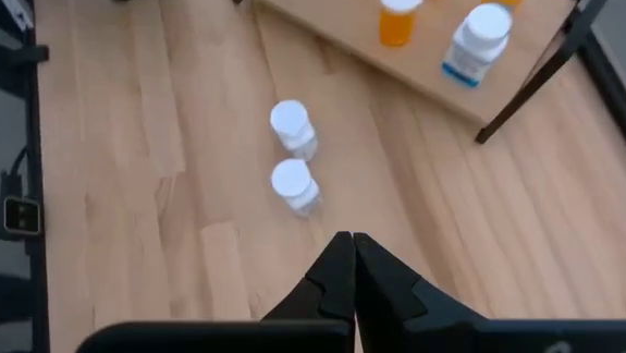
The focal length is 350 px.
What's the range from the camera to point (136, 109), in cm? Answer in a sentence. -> Along the camera's viewing axis, point (136, 109) is 49.4cm out.
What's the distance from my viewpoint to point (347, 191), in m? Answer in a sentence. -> From the lens, point (347, 191) is about 0.430m away.
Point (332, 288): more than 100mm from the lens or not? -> no
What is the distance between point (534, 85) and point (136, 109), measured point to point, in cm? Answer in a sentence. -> The real-world distance between point (534, 85) and point (136, 109) is approximately 47.6cm.
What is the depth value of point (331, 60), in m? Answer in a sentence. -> Measured from the camera, point (331, 60) is 0.484m away.
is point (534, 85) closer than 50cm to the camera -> yes
